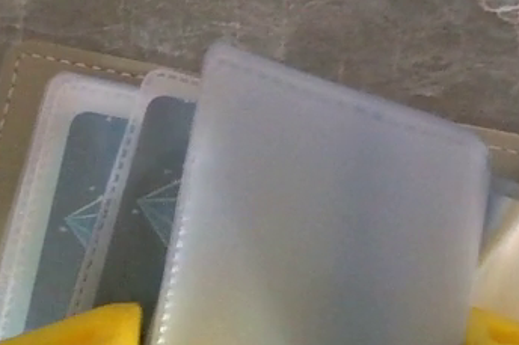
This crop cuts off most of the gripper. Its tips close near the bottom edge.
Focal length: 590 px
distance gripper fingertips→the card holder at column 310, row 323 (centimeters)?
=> 0.4 cm
